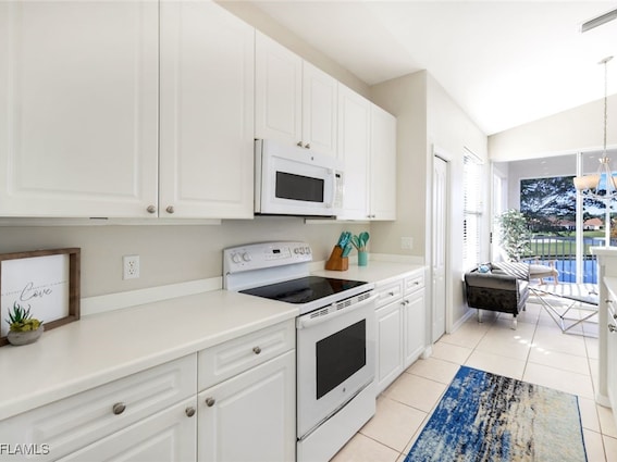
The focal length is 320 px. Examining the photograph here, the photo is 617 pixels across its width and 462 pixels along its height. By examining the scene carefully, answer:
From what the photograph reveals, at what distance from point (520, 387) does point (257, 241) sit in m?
2.41

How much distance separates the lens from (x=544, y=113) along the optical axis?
15.8ft

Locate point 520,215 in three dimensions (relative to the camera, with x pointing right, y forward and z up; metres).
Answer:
(3.76, 5.49, 0.27)

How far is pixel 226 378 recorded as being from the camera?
4.15 ft

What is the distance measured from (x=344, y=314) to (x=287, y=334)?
45cm

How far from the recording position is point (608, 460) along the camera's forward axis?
1.74 meters

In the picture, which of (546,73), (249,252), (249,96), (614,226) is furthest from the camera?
(614,226)

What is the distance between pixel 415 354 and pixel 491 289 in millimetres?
1651

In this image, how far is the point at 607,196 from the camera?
3803 millimetres

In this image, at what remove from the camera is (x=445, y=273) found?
12.0ft

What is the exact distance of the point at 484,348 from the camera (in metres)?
3.30

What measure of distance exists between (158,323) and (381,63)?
2892 mm

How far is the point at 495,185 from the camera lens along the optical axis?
5743 millimetres

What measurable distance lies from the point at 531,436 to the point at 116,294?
8.39 ft

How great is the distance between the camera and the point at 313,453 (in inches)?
65.1

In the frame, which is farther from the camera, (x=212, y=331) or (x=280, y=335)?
(x=280, y=335)

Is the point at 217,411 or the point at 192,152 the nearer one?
the point at 217,411

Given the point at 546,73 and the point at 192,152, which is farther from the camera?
the point at 546,73

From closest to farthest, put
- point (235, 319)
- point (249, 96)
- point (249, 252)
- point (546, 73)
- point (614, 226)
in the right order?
1. point (235, 319)
2. point (249, 96)
3. point (249, 252)
4. point (546, 73)
5. point (614, 226)

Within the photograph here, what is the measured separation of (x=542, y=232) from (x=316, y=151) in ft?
17.3

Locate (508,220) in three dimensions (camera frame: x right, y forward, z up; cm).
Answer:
(356, 552, 19)

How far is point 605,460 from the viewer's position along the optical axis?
1.74m

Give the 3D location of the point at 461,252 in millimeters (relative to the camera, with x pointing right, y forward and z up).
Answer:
(2070, 4213, -293)
